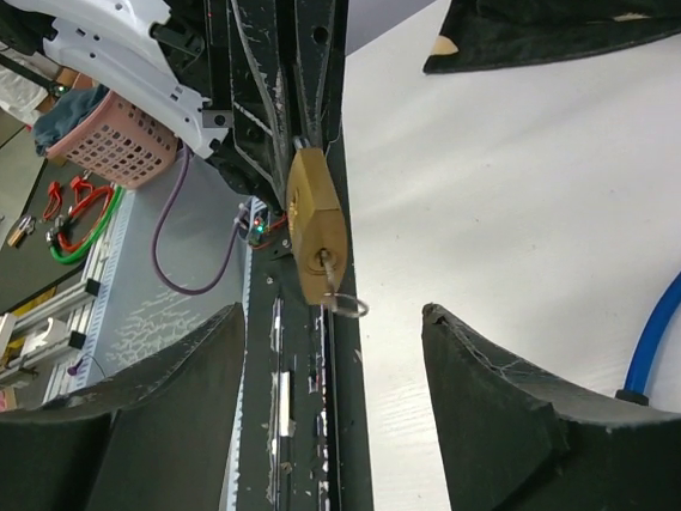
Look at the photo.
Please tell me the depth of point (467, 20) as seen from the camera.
about 610 mm
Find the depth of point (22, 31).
about 439 mm
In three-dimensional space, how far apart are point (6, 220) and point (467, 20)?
about 4823 mm
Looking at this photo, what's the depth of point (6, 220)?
about 4211 mm
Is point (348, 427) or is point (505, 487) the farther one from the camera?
point (348, 427)
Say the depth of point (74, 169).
about 1328 mm
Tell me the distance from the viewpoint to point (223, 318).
about 128 mm
